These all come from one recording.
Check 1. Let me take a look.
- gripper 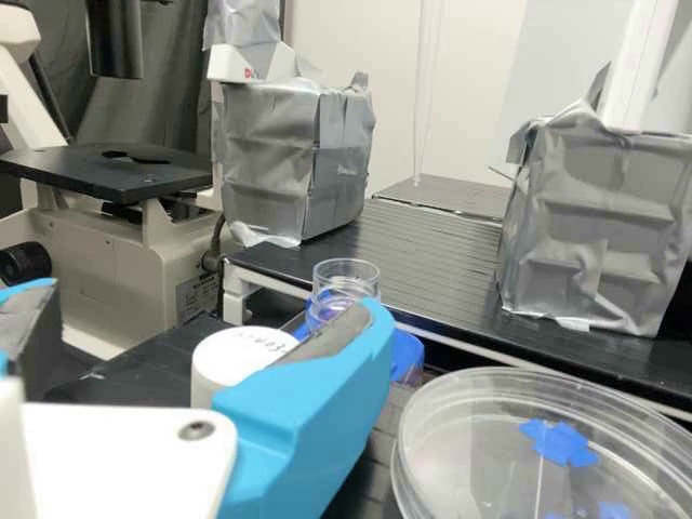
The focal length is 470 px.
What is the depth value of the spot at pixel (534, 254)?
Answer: 277 millimetres.
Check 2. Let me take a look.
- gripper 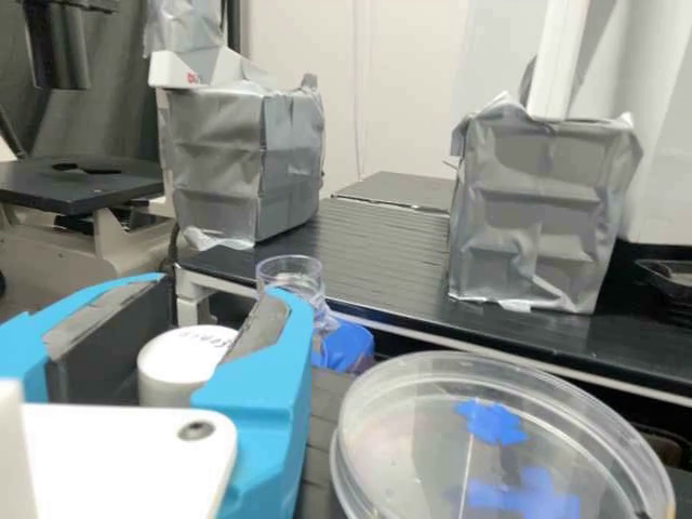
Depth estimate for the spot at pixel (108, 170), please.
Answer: 488 millimetres.
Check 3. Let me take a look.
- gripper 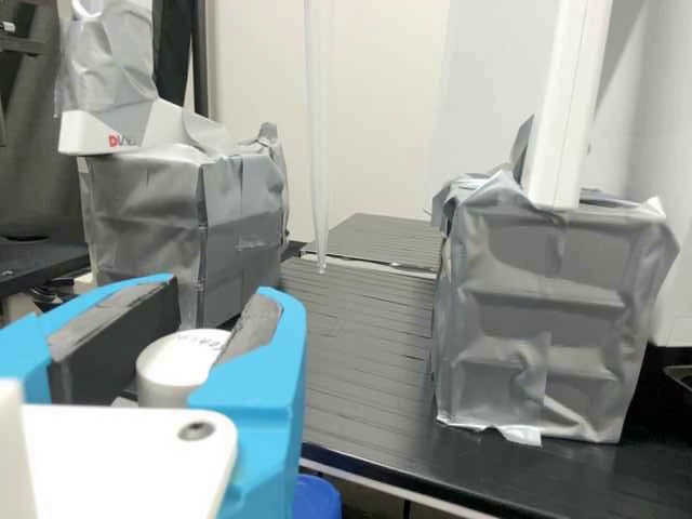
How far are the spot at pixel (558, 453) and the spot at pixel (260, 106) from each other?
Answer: 1101 millimetres.
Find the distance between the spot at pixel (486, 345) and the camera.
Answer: 222 millimetres.
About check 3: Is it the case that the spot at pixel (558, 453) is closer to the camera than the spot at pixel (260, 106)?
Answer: Yes.
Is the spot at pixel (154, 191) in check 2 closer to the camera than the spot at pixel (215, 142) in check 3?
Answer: No.
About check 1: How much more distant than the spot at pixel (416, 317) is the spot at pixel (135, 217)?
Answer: 193 millimetres.
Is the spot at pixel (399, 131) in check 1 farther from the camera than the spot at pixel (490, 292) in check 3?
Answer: Yes.
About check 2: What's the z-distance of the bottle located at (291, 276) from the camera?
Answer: 243 millimetres.
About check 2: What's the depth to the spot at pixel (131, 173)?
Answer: 480 millimetres.
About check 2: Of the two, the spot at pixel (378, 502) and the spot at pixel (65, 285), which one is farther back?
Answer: The spot at pixel (65, 285).
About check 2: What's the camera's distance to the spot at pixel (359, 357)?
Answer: 247 millimetres.
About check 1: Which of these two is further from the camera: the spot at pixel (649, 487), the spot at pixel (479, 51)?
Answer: The spot at pixel (479, 51).
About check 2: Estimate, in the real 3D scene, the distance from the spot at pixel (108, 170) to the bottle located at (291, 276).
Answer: 343 millimetres.
